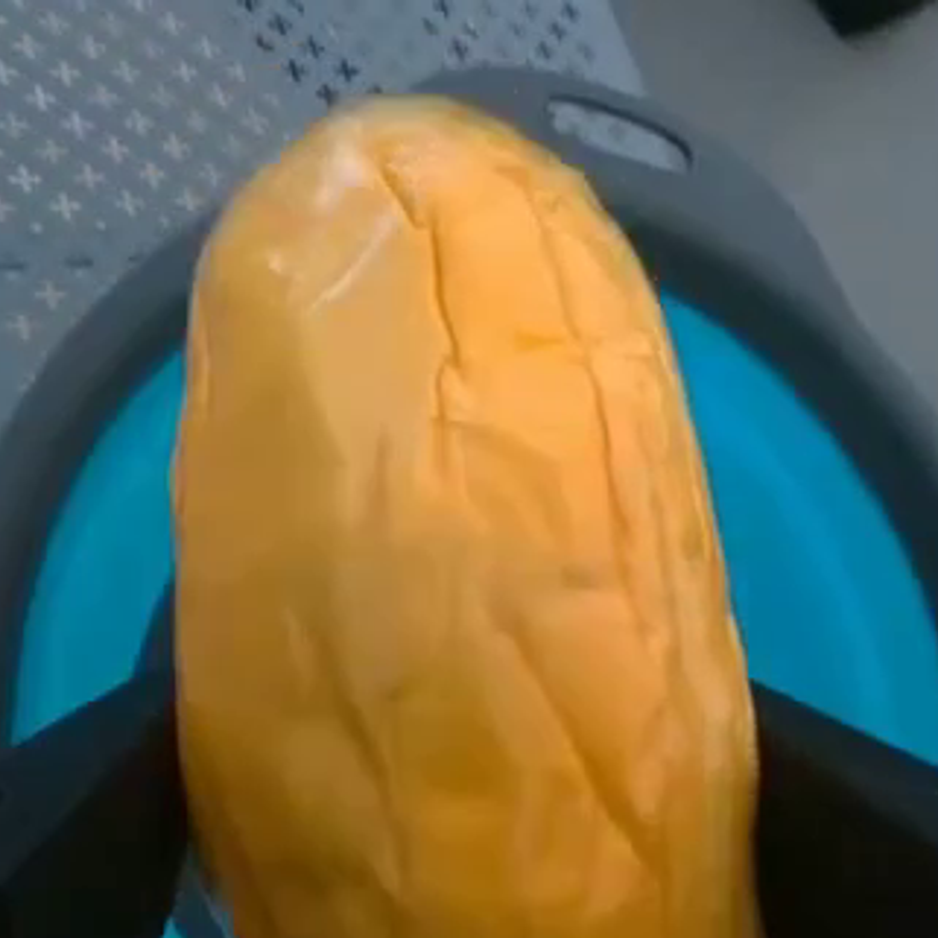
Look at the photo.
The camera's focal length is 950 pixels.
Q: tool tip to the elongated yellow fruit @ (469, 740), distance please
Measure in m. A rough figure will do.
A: 0.04
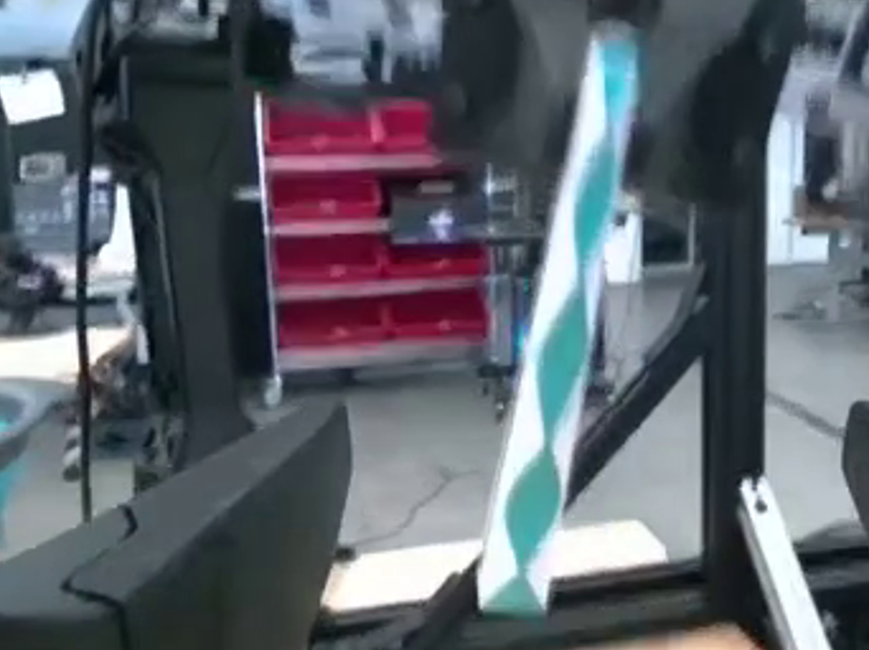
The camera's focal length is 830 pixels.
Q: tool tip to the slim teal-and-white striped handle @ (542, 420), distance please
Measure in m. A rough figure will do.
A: 0.03
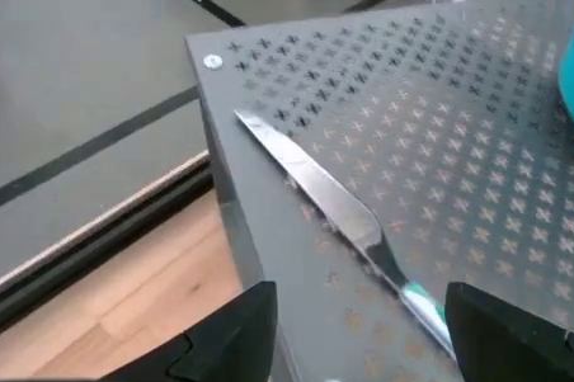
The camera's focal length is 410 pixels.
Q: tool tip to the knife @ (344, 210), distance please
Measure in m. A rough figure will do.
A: 0.06
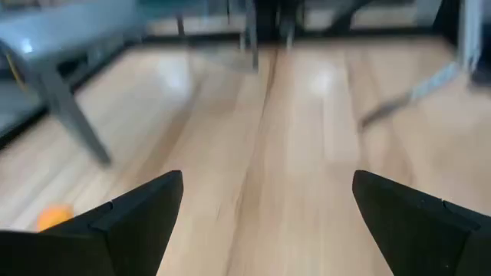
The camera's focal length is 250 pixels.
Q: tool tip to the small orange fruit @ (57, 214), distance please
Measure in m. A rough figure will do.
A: 0.25
